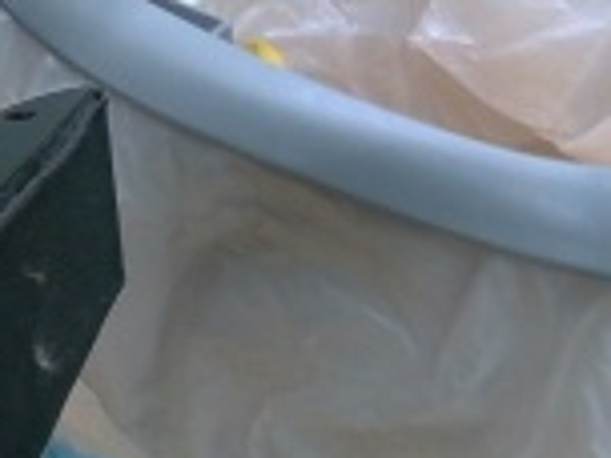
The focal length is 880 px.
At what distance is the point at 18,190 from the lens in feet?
0.271

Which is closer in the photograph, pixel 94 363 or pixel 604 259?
pixel 604 259

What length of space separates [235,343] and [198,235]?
2.7 cm

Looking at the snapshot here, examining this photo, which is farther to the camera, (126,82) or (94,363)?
(94,363)

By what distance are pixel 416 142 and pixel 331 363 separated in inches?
2.18

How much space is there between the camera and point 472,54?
27.3 centimetres

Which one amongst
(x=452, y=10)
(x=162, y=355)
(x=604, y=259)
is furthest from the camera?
(x=452, y=10)

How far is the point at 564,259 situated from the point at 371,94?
188 mm

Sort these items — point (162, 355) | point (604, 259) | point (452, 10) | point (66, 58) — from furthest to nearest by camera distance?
point (452, 10) > point (162, 355) > point (66, 58) > point (604, 259)

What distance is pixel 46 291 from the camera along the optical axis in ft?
0.283

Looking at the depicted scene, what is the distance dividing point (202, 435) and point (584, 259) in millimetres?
106

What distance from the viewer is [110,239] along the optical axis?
101mm

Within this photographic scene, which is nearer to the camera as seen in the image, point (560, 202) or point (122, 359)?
point (560, 202)

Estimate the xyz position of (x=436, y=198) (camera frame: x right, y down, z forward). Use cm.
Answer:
(1.9, -0.5, 12.8)

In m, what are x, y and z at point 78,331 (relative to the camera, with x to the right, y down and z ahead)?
(-0.023, 0.011, 0.094)

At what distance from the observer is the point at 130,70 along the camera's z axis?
0.142m

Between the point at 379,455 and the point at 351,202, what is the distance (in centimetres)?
7.0

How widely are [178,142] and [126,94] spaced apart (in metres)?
0.011

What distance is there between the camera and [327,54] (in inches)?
11.64

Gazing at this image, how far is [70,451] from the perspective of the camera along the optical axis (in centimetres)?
23.1

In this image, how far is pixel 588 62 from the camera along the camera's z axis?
0.253 m

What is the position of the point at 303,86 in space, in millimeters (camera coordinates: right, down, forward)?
(0, -22, 136)

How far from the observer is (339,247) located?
5.81 inches
